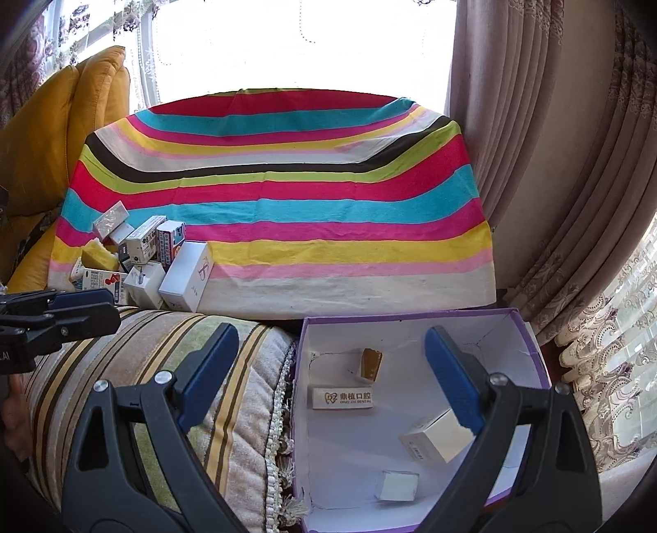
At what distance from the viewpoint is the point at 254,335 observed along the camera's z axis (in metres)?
0.240

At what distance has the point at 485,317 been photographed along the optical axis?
0.297 meters

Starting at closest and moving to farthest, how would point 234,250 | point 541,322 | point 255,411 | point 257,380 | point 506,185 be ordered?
point 255,411 < point 257,380 < point 234,250 < point 506,185 < point 541,322

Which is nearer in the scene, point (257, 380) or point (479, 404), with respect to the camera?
point (479, 404)

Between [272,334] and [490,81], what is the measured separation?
1.777 ft

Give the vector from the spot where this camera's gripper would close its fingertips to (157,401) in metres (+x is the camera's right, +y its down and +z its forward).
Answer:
(-0.056, 0.009, -0.075)

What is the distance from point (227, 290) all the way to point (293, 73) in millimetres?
643

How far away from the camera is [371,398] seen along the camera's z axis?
0.973ft

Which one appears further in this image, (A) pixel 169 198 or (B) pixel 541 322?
(B) pixel 541 322

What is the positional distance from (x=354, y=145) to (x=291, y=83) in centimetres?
29.1

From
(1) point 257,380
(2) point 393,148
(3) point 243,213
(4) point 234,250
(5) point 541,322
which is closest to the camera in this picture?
(1) point 257,380

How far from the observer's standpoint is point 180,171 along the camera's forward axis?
1.670ft

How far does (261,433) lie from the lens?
14.8cm

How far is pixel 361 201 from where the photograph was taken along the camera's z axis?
447 millimetres

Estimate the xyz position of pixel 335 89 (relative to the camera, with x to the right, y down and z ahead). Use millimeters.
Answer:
(9, -473, 613)

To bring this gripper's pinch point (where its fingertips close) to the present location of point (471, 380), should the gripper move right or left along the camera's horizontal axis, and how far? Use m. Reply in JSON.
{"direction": "right", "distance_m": 0.047}

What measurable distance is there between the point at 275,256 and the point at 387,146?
0.360 m

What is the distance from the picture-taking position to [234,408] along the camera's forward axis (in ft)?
0.489

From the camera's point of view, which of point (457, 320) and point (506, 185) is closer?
point (457, 320)

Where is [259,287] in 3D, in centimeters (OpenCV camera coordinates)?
(-8.9, 4.0, 30.1)

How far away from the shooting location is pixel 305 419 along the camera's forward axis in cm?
27.3

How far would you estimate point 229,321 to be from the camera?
0.244 metres

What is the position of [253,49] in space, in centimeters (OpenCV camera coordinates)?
(-22.9, -59.4, 52.4)

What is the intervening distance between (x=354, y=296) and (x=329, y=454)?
21.5cm

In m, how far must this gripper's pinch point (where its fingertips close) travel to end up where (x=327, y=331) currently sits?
0.173

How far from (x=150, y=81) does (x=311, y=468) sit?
112.7cm

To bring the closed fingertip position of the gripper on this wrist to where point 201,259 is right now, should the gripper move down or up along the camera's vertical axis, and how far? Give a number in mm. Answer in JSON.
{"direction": "up", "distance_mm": 31}
